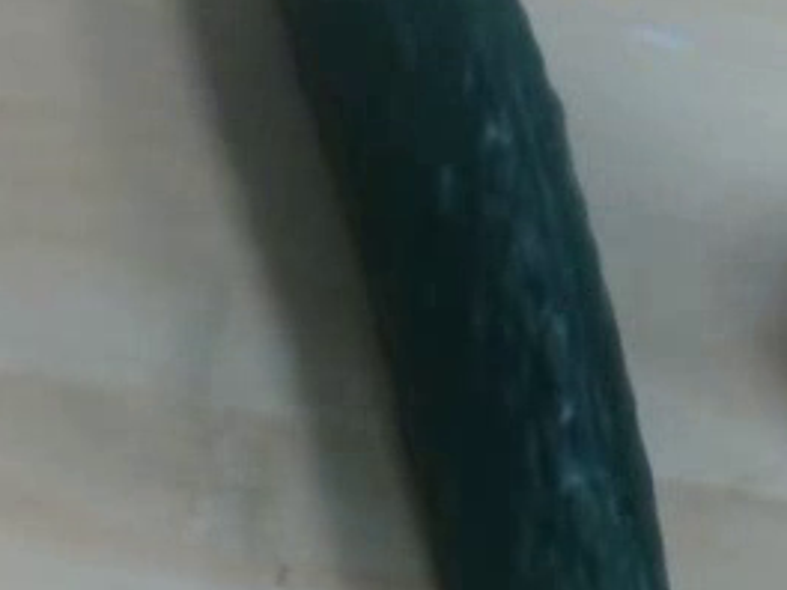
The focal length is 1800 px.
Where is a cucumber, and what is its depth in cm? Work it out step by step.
Pixel: (415, 55)
Endpoints: (425, 513), (645, 458)
Span in the image = √((645 − 425)² + (513 − 458)²) = 227 px
Actual span ≈ 3.7 cm
Distance = focal length × actual span / span in the image = 1800 × 3.7 / 227 = 29.3 cm
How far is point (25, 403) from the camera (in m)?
0.307
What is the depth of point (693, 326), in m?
0.326
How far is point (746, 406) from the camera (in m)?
0.325
